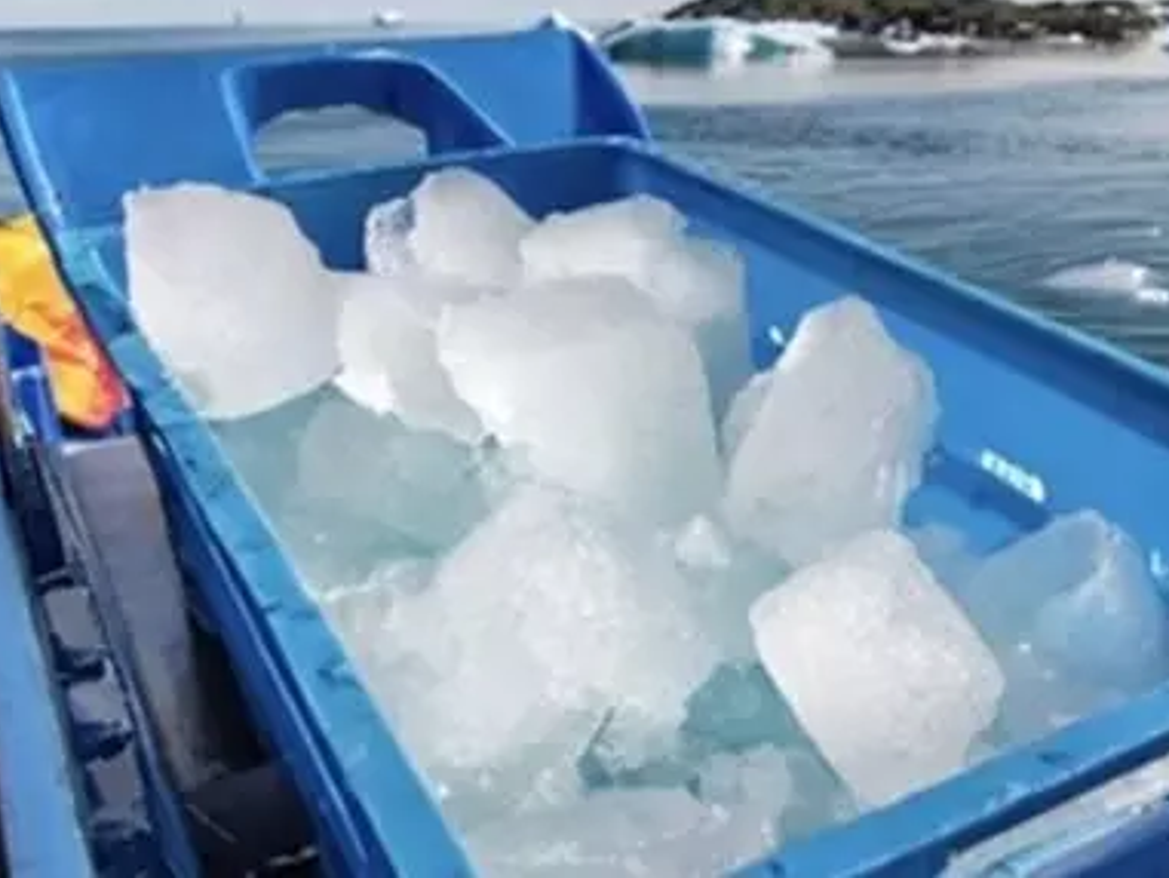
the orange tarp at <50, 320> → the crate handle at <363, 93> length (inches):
17
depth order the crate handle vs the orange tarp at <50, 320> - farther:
orange tarp
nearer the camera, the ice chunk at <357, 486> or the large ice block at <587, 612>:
large ice block
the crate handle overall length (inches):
7
